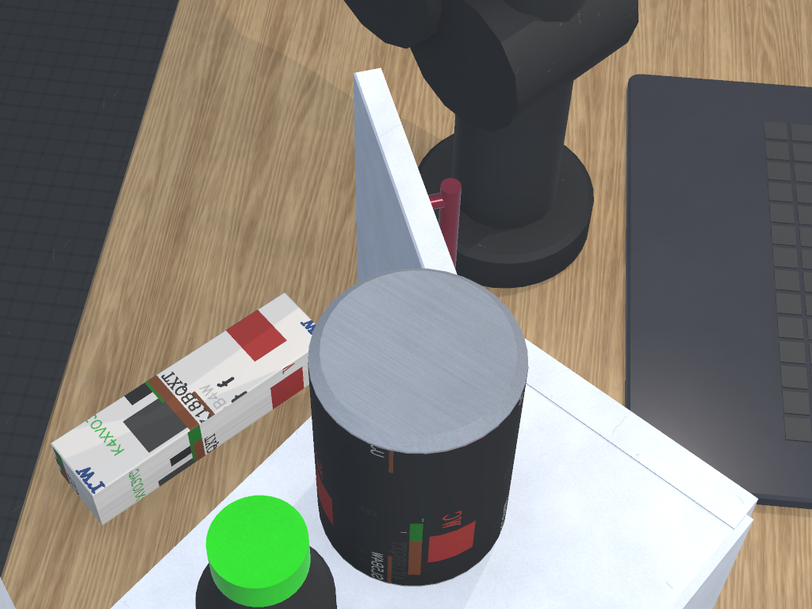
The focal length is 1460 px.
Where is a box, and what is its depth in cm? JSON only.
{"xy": [187, 409], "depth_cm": 86.8}
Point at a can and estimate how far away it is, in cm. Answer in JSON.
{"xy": [415, 423], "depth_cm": 47.1}
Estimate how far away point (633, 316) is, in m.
0.944
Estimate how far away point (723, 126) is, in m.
1.042
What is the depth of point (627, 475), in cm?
58.6
